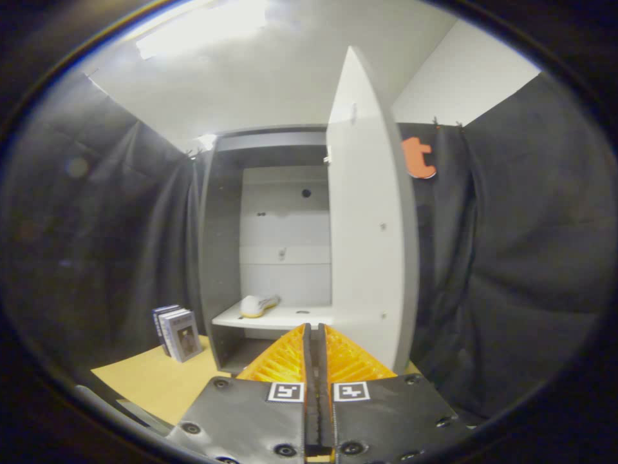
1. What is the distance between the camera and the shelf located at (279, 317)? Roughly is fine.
About 57 centimeters.
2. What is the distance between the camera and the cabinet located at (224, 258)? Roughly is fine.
About 64 centimeters.
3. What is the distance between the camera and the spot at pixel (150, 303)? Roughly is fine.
About 76 centimeters.
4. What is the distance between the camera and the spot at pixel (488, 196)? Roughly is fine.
About 64 centimeters.
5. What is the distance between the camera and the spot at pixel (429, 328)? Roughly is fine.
About 82 centimeters.
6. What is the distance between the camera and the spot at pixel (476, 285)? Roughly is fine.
About 69 centimeters.
